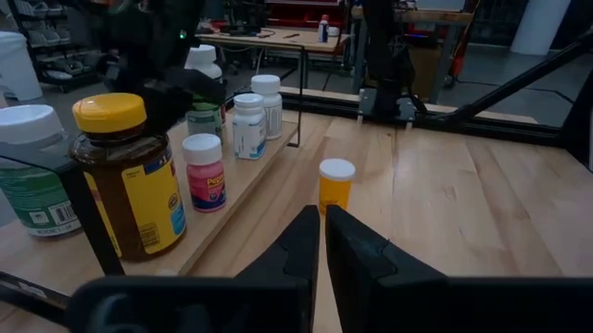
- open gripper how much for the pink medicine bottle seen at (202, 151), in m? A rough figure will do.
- It's about 0.03 metres across.
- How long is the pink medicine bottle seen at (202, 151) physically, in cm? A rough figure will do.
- 8 centimetres.
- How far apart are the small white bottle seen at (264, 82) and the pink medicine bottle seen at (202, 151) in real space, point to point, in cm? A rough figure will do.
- Estimated: 19 centimetres.
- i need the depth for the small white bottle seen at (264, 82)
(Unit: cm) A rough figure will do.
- The small white bottle seen at (264, 82) sits about 44 centimetres away.
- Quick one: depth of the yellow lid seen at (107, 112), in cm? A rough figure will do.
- Depth: 21 centimetres.
